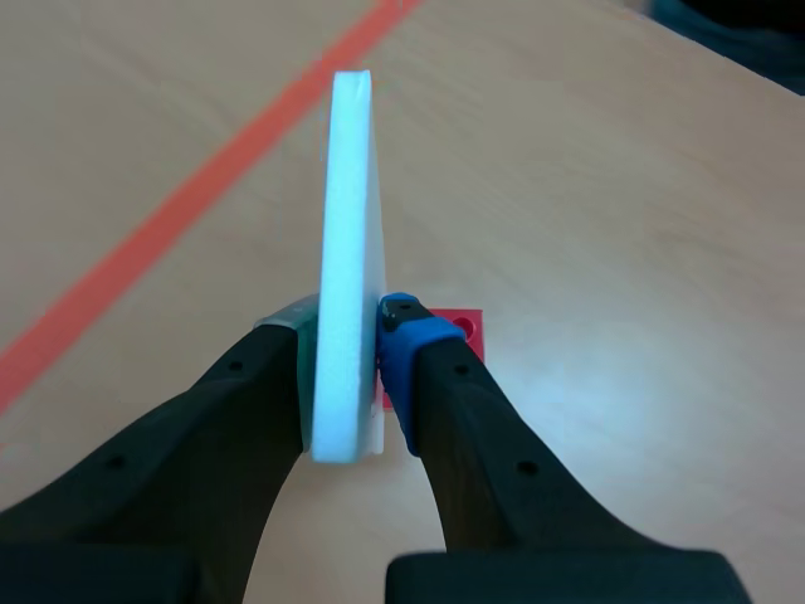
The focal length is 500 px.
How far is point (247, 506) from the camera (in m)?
0.085
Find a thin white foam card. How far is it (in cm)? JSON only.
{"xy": [346, 188], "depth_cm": 9.6}
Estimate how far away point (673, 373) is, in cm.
24.3
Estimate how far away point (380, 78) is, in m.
0.300
